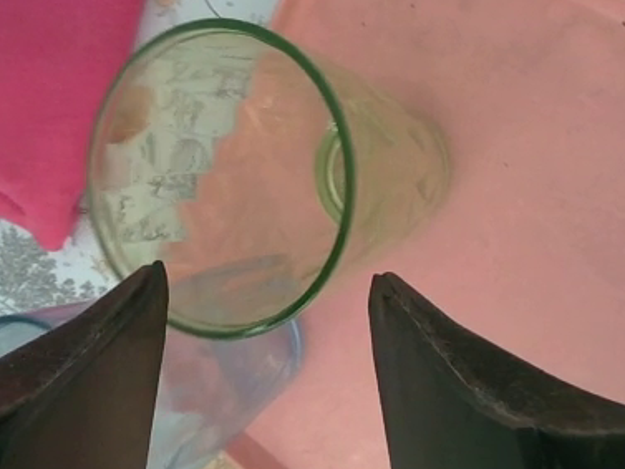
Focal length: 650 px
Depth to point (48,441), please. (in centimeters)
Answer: I'd estimate 7.2 centimeters.
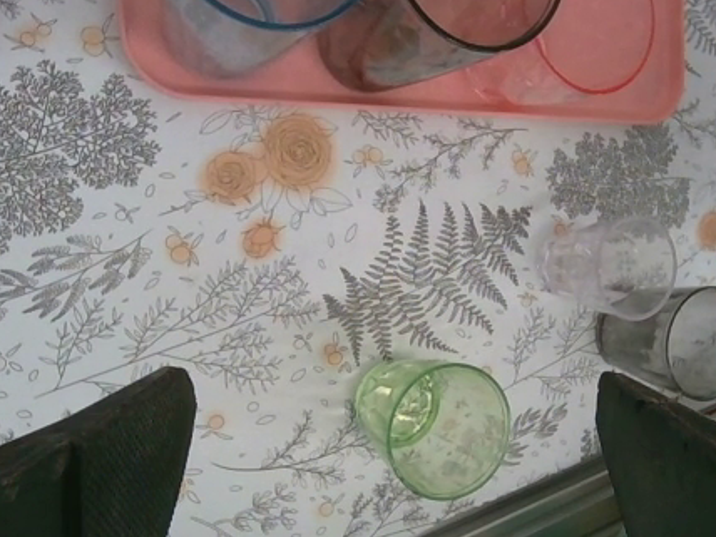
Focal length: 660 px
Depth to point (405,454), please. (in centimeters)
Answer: I'd estimate 39.6 centimeters.
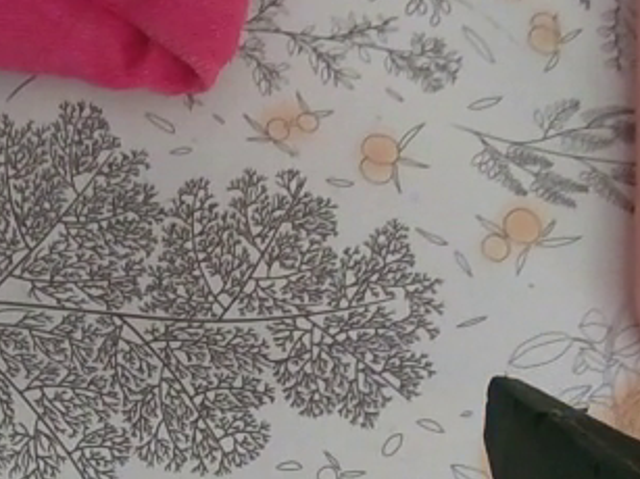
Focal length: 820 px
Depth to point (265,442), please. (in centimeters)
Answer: I'd estimate 21.5 centimeters.
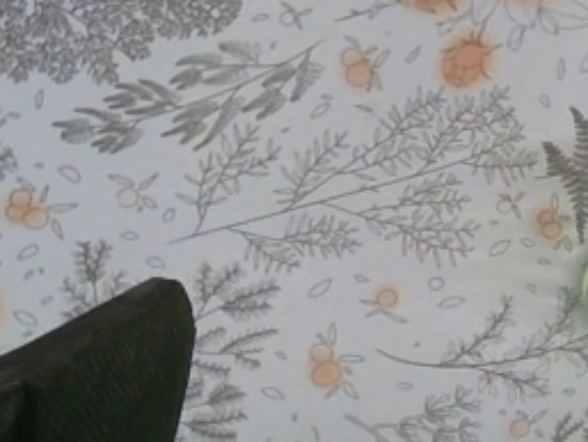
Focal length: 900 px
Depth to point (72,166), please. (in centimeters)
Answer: I'd estimate 38.2 centimeters.
